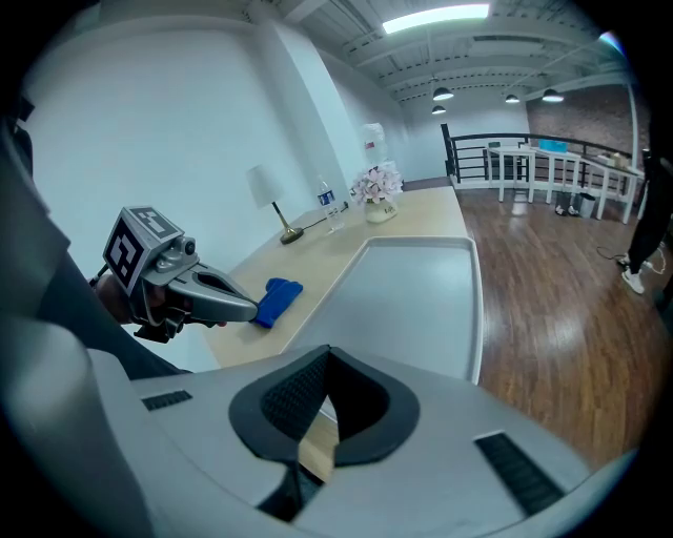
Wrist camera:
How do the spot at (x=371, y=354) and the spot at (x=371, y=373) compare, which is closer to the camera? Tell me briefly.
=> Closer: the spot at (x=371, y=373)
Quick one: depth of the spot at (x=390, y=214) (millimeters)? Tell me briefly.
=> About 557mm from the camera.
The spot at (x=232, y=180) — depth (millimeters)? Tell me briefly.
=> Depth: 778mm.
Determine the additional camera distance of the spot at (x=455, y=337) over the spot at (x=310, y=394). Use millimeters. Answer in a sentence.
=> That's about 97mm.
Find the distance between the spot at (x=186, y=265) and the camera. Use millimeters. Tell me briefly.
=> Approximately 159mm.
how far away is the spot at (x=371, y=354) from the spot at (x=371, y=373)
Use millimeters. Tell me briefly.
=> Roughly 154mm.
